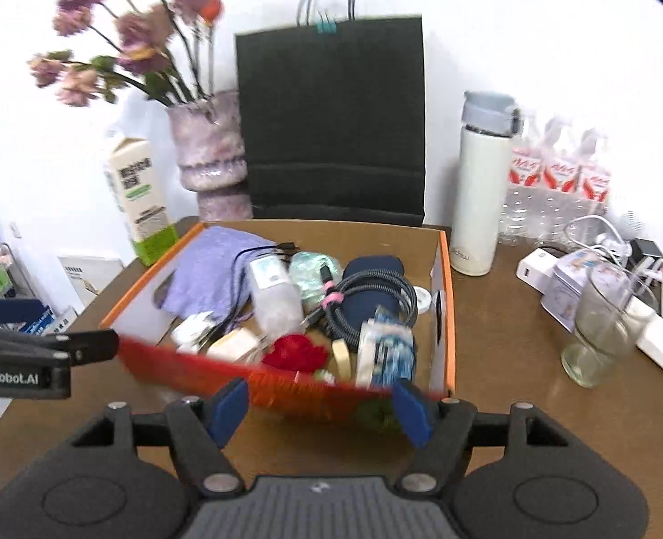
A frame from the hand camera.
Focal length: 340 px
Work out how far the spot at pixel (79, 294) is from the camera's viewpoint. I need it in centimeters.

106.7 centimeters

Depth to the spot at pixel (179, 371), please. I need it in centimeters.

26.9 centimeters

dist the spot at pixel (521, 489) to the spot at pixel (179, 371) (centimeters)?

28.7 centimeters

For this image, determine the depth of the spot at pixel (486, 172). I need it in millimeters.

345 millimeters

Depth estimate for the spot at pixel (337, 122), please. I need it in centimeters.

40.0 centimeters

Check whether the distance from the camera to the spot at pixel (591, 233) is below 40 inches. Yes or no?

yes

